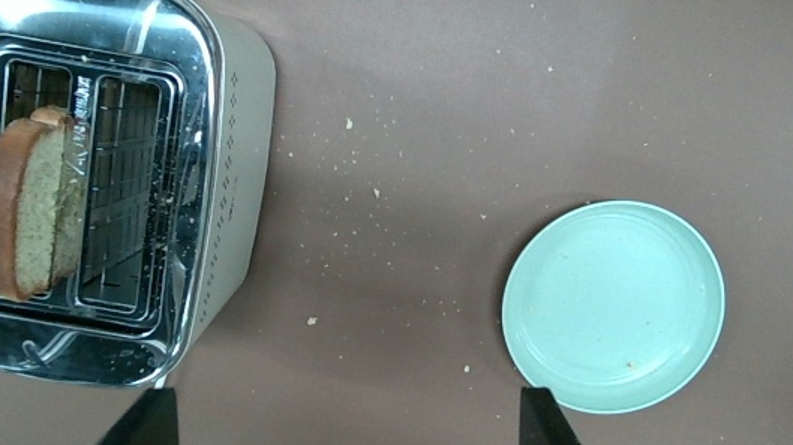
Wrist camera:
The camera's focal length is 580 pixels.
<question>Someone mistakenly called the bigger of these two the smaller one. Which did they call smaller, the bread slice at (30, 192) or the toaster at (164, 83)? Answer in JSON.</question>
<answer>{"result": "the toaster"}</answer>
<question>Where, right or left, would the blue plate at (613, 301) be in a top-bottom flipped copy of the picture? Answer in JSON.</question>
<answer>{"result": "right"}</answer>
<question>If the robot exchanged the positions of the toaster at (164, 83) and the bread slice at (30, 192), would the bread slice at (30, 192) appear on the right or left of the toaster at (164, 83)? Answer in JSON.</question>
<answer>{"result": "right"}</answer>
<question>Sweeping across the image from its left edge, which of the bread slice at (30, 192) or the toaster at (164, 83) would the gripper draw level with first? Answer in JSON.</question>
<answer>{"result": "the bread slice"}</answer>
